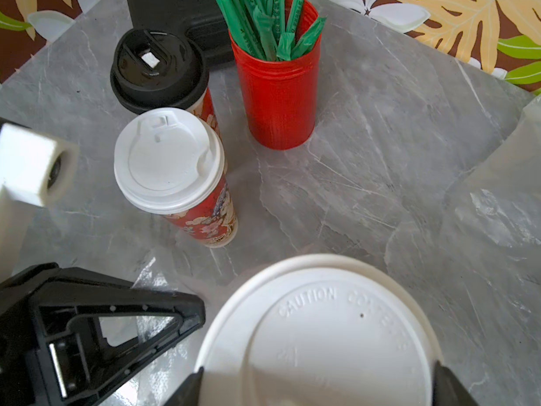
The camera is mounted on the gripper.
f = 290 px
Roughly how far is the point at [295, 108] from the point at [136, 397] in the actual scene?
37.5 centimetres
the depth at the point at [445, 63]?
50.4 centimetres
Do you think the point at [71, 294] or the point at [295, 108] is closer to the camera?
The point at [71, 294]
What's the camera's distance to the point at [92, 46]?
55.9 centimetres
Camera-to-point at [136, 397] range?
34.8 centimetres
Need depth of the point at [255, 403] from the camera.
8.9 centimetres
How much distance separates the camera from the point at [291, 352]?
9.2 centimetres
